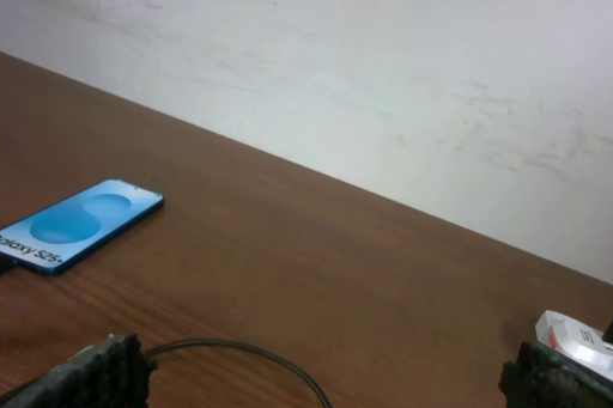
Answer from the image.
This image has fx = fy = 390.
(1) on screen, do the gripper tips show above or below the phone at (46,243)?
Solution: Below
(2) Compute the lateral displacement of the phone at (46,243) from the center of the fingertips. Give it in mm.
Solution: Left by 251 mm
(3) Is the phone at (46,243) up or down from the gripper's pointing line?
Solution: Down
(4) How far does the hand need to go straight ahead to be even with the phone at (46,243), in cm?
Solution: 22.1 cm
